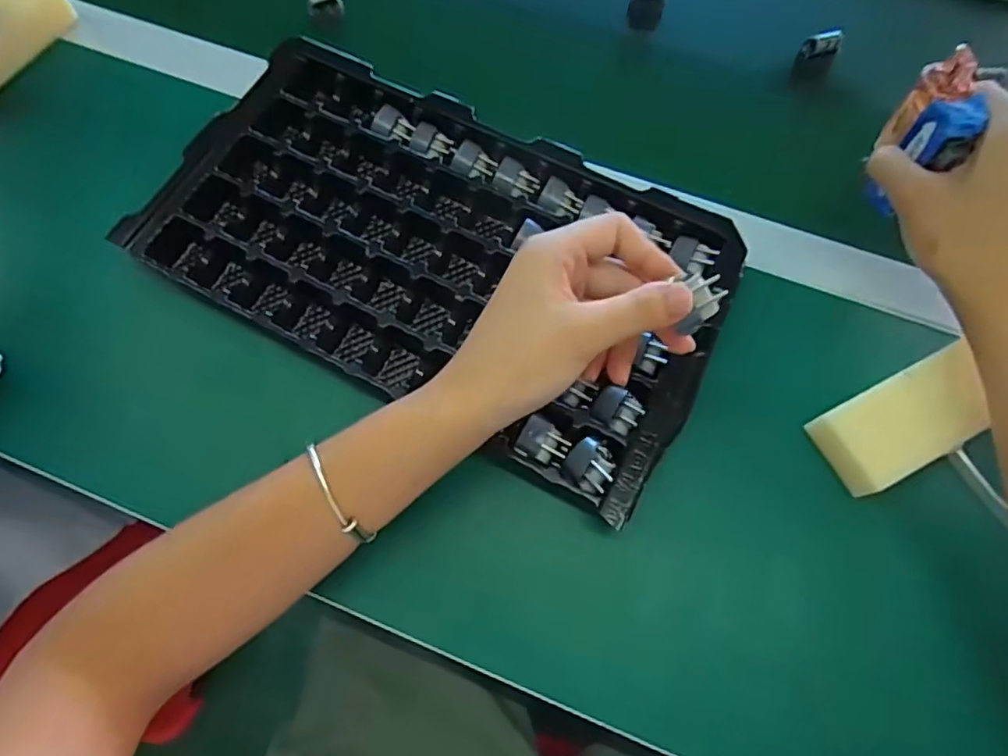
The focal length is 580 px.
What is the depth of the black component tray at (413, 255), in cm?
38.2
